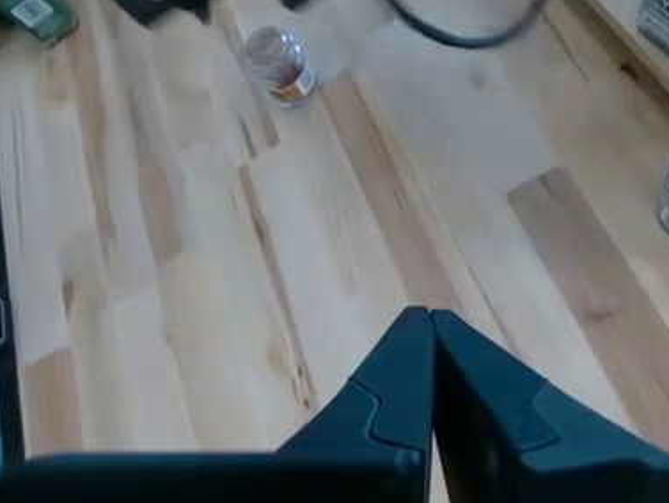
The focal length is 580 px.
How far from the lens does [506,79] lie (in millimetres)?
405

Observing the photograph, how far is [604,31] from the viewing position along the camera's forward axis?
0.388 meters

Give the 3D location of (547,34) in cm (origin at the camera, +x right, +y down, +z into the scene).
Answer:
(15.6, -15.8, 40.3)

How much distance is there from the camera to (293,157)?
1.481 ft

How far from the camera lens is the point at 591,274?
343 millimetres

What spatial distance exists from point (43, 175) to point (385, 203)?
33.8 centimetres

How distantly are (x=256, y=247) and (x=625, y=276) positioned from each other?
25.6 cm

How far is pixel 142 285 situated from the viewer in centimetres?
46.6

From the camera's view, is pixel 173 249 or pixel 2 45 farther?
pixel 2 45

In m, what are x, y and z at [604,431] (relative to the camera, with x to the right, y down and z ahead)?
(0.029, 0.019, 0.060)

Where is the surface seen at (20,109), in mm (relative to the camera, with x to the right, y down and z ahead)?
(-313, -143, 591)

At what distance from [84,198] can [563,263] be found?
0.404 meters

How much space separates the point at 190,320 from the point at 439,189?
8.18 inches

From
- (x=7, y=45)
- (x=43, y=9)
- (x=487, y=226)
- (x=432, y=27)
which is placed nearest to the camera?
(x=487, y=226)

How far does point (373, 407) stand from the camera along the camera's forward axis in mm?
68

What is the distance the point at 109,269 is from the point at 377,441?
0.464 meters

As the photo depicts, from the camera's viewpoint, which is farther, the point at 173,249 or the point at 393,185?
the point at 173,249

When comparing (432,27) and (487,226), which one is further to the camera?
(432,27)

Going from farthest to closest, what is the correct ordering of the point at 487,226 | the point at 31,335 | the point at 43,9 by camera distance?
the point at 43,9 → the point at 31,335 → the point at 487,226

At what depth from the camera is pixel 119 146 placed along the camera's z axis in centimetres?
52.5

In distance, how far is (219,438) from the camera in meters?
0.402

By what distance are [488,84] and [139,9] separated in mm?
238

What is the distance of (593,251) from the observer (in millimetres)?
347
